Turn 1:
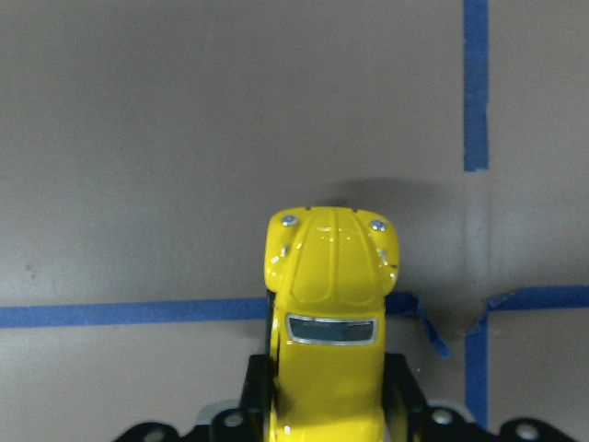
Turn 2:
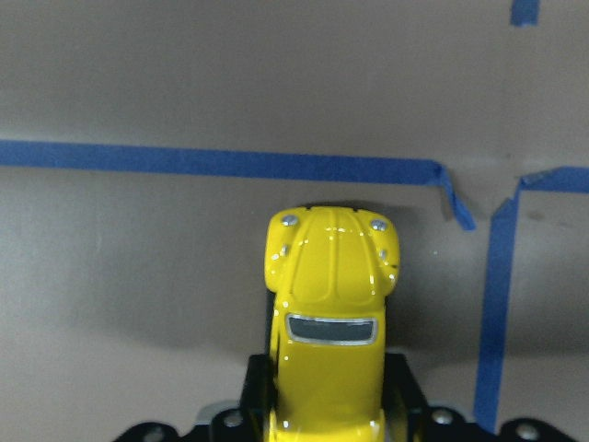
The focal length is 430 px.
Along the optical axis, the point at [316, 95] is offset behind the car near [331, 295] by 26mm.
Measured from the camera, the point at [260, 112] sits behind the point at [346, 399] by 30mm.
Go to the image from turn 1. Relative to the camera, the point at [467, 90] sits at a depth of 180mm.
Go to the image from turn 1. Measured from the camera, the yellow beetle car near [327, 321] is 138mm away.
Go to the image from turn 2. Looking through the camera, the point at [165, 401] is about 182mm away.
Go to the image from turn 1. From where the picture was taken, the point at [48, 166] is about 191mm away.
